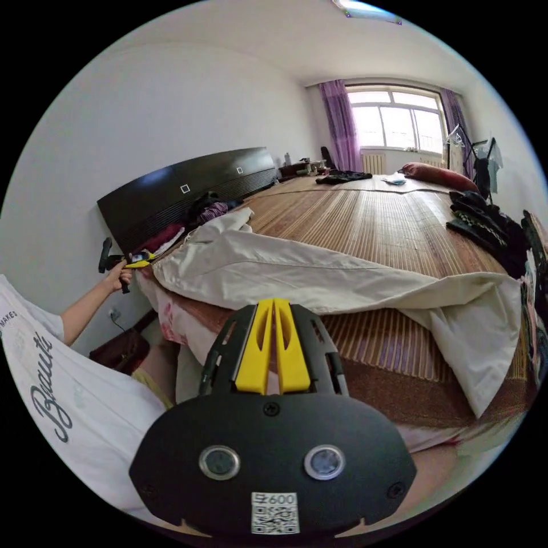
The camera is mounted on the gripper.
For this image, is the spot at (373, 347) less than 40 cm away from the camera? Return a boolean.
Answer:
true
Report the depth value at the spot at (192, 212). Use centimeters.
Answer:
112.2 cm
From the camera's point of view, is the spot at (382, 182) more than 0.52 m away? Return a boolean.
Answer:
true
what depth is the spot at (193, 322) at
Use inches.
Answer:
13.8 in
